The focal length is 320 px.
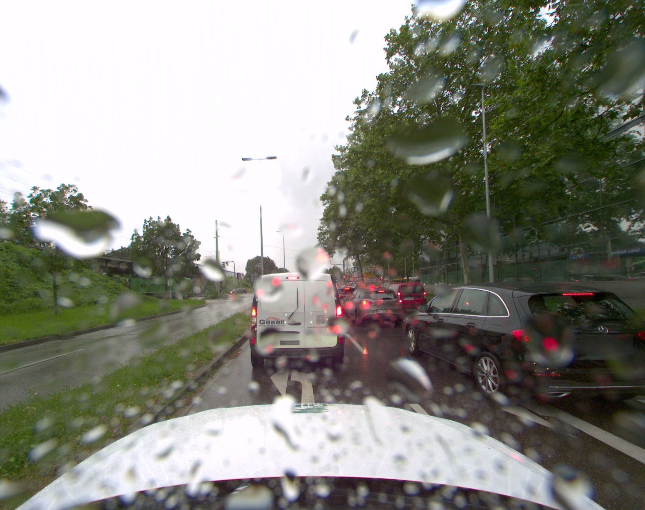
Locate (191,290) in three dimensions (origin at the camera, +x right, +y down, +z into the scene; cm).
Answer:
(-2231, 598, 5219)

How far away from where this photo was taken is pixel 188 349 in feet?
20.7

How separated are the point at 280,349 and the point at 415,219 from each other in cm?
1809

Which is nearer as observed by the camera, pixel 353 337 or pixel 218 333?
pixel 353 337

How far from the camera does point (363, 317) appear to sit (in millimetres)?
11248

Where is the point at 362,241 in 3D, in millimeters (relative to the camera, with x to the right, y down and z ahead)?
(4734, -1583, 38850)

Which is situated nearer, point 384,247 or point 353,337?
point 353,337

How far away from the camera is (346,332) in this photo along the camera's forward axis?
5560 mm

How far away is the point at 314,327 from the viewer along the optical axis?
5494 millimetres

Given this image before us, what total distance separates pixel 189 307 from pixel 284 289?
24.3m

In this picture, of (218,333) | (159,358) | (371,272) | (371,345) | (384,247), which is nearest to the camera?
(159,358)

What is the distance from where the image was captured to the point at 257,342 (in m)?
5.41

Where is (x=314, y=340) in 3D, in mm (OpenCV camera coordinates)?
(-141, 1479, 5478)

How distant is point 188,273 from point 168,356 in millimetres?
27724

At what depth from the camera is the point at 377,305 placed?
11.5 m

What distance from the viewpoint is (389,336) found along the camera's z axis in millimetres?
11299

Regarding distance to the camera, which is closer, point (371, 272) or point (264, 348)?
point (264, 348)

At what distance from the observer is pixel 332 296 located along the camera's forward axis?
223 inches

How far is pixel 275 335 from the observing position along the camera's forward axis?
17.9 ft

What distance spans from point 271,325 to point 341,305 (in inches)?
50.9

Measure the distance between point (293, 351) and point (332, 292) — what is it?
1.24 meters

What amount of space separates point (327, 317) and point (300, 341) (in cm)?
64

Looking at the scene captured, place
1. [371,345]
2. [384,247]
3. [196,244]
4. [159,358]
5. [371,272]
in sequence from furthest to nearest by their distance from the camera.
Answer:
[371,272]
[196,244]
[384,247]
[371,345]
[159,358]
